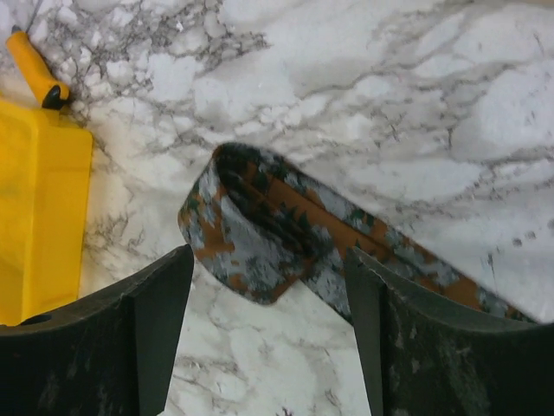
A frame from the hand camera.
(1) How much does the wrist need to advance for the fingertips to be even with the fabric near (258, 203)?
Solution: Approx. 3.1 inches
